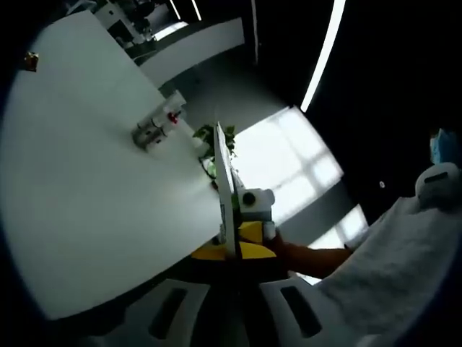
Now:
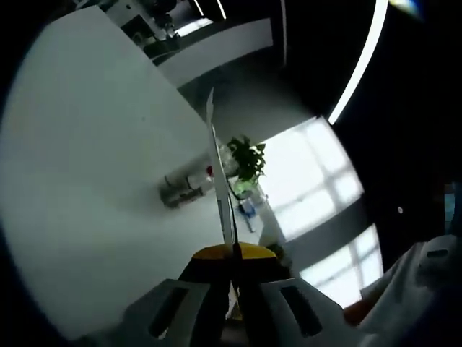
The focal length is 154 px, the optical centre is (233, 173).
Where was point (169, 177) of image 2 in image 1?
[140, 123]
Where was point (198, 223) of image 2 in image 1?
[164, 171]
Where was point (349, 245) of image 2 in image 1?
[335, 227]
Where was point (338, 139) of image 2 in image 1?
[312, 126]
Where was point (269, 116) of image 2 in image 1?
[243, 109]
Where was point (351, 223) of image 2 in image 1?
[335, 205]
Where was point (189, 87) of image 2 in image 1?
[166, 88]
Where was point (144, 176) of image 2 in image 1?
[122, 123]
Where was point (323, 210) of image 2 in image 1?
[303, 196]
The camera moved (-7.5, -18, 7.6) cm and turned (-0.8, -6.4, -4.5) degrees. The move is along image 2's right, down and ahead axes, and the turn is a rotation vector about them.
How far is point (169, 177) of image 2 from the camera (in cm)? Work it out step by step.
Same point in image 1: (140, 123)
Lens distortion: too large to triangulate
Depth by eye ≈ 31.5 cm
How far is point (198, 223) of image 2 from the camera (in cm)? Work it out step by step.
Same point in image 1: (164, 171)
Lens distortion: too large to triangulate
Depth by eye ≈ 43.0 cm
